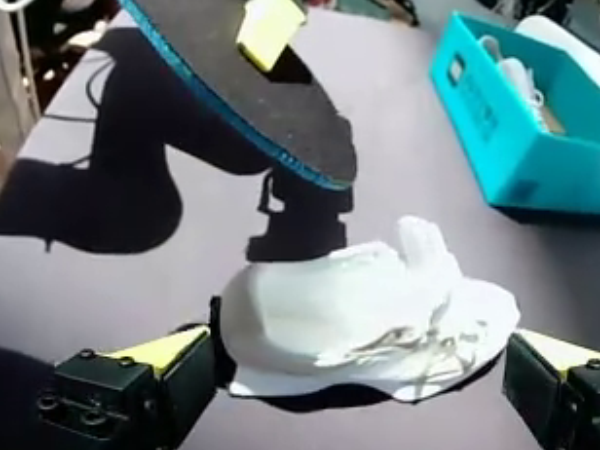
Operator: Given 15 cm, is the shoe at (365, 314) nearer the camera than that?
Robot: No.
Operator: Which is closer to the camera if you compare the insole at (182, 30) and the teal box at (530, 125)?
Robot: insole
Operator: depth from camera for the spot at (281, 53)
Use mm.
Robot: 200
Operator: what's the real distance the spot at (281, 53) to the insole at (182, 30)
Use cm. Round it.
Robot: 7
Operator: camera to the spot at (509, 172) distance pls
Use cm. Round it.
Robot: 49
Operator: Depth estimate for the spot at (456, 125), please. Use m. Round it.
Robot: 0.63
